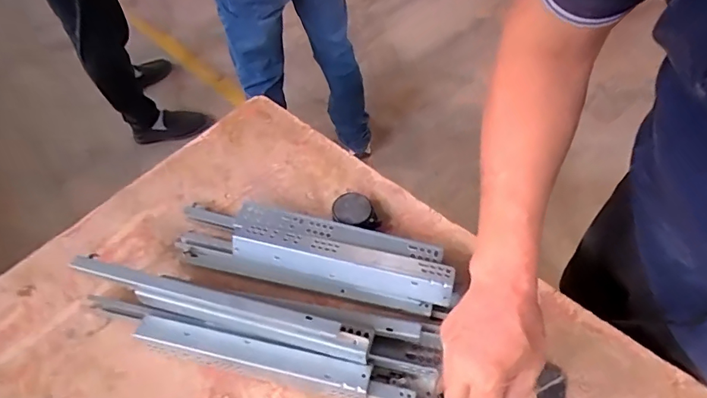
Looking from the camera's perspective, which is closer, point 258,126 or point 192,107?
point 258,126

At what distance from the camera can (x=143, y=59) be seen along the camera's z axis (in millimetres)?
1811

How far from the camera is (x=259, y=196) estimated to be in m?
0.675

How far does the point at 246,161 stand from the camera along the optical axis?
72.7cm

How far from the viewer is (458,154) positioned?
172.8 cm

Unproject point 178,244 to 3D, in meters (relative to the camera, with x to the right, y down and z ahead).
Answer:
(-0.233, 0.061, 0.623)

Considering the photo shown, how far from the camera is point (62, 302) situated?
0.597 m

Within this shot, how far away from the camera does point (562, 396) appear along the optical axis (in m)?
0.511

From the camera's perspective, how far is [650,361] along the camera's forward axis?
0.527 metres

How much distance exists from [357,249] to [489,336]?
0.217 metres

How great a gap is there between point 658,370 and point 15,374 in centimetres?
73.5

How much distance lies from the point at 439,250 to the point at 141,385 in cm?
38.2

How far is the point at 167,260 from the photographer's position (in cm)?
62.8

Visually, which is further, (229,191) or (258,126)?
(258,126)

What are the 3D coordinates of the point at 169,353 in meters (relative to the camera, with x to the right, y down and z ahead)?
(-0.215, 0.181, 0.547)

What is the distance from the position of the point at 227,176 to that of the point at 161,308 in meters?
0.229

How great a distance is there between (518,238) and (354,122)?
1.240 metres

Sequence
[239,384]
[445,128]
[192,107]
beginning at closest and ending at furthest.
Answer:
[239,384] < [445,128] < [192,107]

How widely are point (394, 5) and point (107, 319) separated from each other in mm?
2304

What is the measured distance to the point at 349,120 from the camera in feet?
5.231

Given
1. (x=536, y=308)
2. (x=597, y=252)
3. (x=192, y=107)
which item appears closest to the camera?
(x=536, y=308)

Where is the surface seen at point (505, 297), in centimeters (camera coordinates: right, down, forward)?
(13.3, 8.6, 40.9)

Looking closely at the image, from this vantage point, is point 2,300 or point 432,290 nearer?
point 432,290
